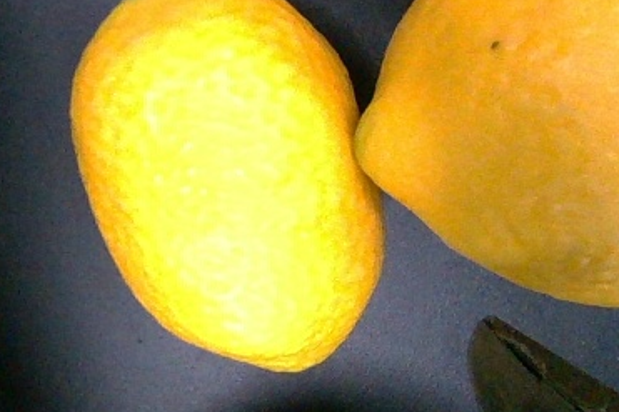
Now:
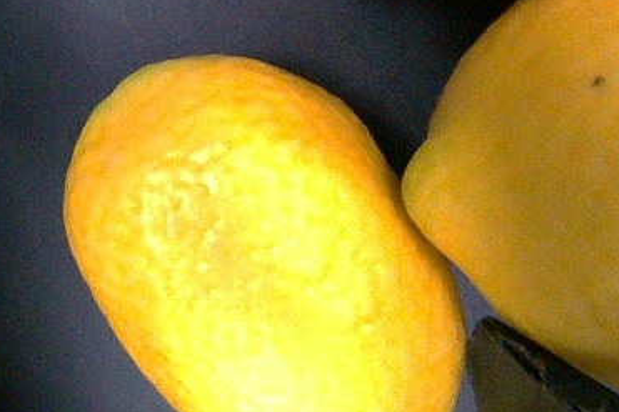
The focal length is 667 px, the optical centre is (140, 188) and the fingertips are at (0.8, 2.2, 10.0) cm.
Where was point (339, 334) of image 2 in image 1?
[284, 234]
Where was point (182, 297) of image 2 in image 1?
[164, 190]
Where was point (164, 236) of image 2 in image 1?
[156, 129]
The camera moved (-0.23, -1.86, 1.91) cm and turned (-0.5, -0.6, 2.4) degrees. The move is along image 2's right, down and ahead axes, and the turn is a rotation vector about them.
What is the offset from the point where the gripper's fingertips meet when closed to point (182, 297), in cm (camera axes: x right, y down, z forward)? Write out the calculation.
In image 1: (164, 190)
Lens distortion: small
With the camera's turn undone = (164, 190) rotated by (0.5, 0.6, -2.4) degrees = (171, 183)
Disparity in y = 183 − 297 = -114 px
Pixels from centre = 183 − 188 = -5 px
Depth = (focal length × move down − pixels from centre × move ahead) ÷ disparity = (667 × (-1.86) − (-5) × 1.91) ÷ (-114) = (-1240.62 − (-9.55)) ÷ (-114) = -1231.07 ÷ (-114) = 10.8 cm
Right of the camera = (x − centre x) × depth ÷ focal length = (182 − 140) × 10.8 ÷ 667 = 0.7 cm
Down from the camera = (y − centre y) × depth ÷ focal length = (297 − 188) × 10.8 ÷ 667 = 1.8 cm
From the fingertips = (right, down, depth) − fingertips = (0.7, 1.8, 10.8) − (0.8, 2.2, 10.0) = (-0.1, -0.4, 0.8) cm
If I closed now, would that point be between the fingertips? maybe
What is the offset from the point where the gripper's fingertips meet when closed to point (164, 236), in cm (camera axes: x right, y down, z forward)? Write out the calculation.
In image 1: (156, 129)
Lens distortion: small
With the camera's turn undone = (156, 129) rotated by (0.5, 0.6, -2.4) degrees = (160, 122)
Disparity in y = 122 − 236 = -114 px
Pixels from centre = 122 − 188 = -66 px
Depth = (focal length × move down − pixels from centre × move ahead) ÷ disparity = (667 × (-1.86) − (-66) × 1.91) ÷ (-114) = (-1240.62 − (-126.06)) ÷ (-114) = -1114.56 ÷ (-114) = 9.8 cm
Right of the camera = (x − centre x) × depth ÷ focal length = (164 − 140) × 9.8 ÷ 667 = 0.4 cm
Down from the camera = (y − centre y) × depth ÷ focal length = (236 − 188) × 9.8 ÷ 667 = 0.7 cm
From the fingertips = (right, down, depth) − fingertips = (0.4, 0.7, 9.8) − (0.8, 2.2, 10.0) = (-0.4, -1.5, -0.2) cm
If I closed now, would that point be between the fingertips? maybe
